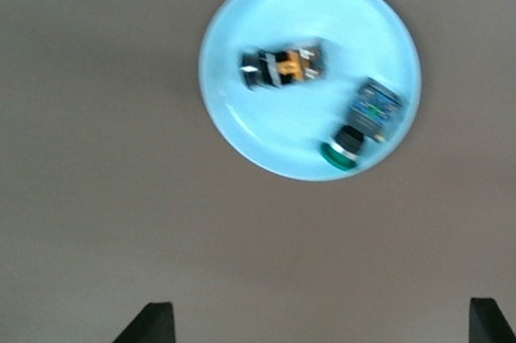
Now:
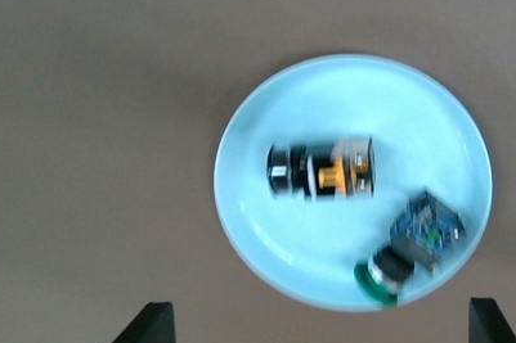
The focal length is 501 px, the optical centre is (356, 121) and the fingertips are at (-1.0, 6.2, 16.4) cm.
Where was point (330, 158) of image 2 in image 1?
[286, 51]
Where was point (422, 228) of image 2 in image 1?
[366, 104]
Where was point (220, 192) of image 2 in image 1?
[208, 96]
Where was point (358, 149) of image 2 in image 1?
[310, 45]
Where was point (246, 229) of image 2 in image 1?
[233, 124]
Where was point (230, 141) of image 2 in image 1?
[211, 53]
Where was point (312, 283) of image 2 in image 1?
[290, 161]
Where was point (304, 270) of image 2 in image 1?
[282, 152]
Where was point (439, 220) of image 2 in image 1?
[378, 97]
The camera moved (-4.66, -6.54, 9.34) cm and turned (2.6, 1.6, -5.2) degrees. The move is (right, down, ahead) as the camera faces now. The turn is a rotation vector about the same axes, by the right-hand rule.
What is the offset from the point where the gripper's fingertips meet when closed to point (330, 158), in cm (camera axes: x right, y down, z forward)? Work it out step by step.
Match in image 1: (286, 51)
Lens distortion: small
With the camera's turn undone = (286, 51) rotated by (-2.6, -1.6, 5.2) degrees = (278, 67)
Shift in y = 67 - 158 = -91 px
Pixels from centre = 67 - 121 = -54 px
Depth = (focal length × move down - pixels from centre × move ahead) / shift = (501 × (-6.54) - (-54) × 9.34) / (-91) = (-3276.54 - (-504.36)) / (-91) = -2772.18 / (-91) = 30.5 cm
Right of the camera = (x - centre x) × depth / focal length = (330 - 356) × 30.5 / 501 = -1.6 cm
Down from the camera = (y - centre y) × depth / focal length = (158 - 121) × 30.5 / 501 = 2.3 cm
Offset = (right, down, depth) - fingertips = (-1.6, 2.3, 30.5) - (-1.0, 6.2, 16.4) = (-0.6, -3.9, 14.1) cm
Between the fingers? no
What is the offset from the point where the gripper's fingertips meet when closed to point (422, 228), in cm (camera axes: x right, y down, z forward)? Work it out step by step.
Match in image 1: (366, 104)
Lens distortion: small
With the camera's turn undone = (366, 104) rotated by (-2.6, -1.6, 5.2) degrees = (352, 127)
Shift in y = 127 - 228 = -101 px
Pixels from centre = 127 - 121 = 6 px
Depth = (focal length × move down - pixels from centre × move ahead) / shift = (501 × (-6.54) - 6 × 9.34) / (-101) = (-3276.54 - 56.04) / (-101) = -3332.58 / (-101) = 33.0 cm
Right of the camera = (x - centre x) × depth / focal length = (422 - 356) × 33.0 / 501 = 4.3 cm
Down from the camera = (y - centre y) × depth / focal length = (228 - 121) × 33.0 / 501 = 7.0 cm
Offset = (right, down, depth) - fingertips = (4.3, 7.0, 33.0) - (-1.0, 6.2, 16.4) = (5.3, 0.8, 16.6) cm
Between the fingers? no
